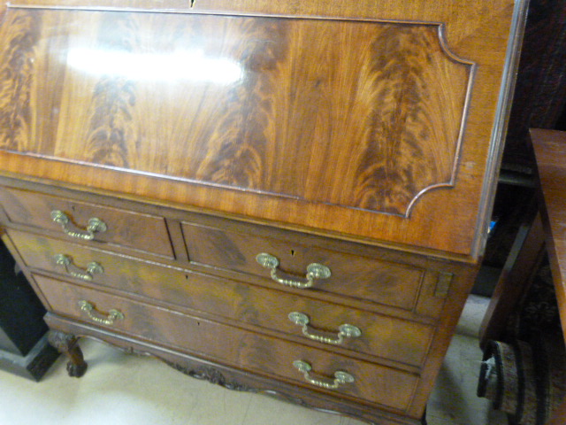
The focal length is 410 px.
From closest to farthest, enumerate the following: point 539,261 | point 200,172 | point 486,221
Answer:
point 486,221 → point 200,172 → point 539,261

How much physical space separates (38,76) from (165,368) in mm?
1086

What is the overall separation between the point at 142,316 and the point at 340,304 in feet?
2.00

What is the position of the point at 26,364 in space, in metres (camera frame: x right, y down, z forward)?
(-0.91, 0.54, 1.46)

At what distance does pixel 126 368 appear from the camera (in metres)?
1.54

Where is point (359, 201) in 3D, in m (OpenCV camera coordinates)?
(0.14, -0.02, 0.76)

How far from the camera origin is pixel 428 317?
2.66 ft

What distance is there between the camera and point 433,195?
2.37ft

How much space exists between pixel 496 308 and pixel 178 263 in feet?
3.55

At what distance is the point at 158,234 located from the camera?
3.02 feet

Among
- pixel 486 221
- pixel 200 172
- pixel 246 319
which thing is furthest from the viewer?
pixel 246 319

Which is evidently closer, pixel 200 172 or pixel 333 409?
pixel 200 172

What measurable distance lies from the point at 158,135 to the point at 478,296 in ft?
5.05

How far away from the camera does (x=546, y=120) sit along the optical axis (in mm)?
1258

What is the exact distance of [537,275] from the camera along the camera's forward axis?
4.18 feet

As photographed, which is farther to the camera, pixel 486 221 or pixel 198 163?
pixel 198 163

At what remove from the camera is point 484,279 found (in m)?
1.72

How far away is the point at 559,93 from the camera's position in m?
1.20

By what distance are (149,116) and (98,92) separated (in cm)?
14

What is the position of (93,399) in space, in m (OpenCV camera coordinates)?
(-0.67, 0.66, 1.45)

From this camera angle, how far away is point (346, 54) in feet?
2.61

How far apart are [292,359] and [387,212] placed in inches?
20.5

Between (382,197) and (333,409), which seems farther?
(333,409)
